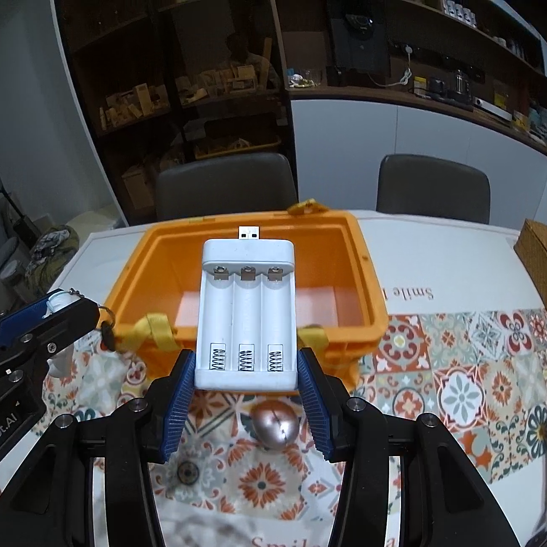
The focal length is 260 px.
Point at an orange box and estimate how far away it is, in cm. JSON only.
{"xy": [173, 264], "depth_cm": 40.1}
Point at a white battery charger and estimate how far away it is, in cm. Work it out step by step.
Location: (245, 350)
Edges: (199, 309), (295, 309)
Apparent span = 295 - 199 = 96 px
Physical span ≈ 4.7 cm
Distance from the camera = focal length * physical span / apparent span = 260 * 4.7 / 96 = 12.7 cm
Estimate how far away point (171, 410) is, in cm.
7.8
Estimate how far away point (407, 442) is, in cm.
6.1
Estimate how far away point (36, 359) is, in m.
0.07
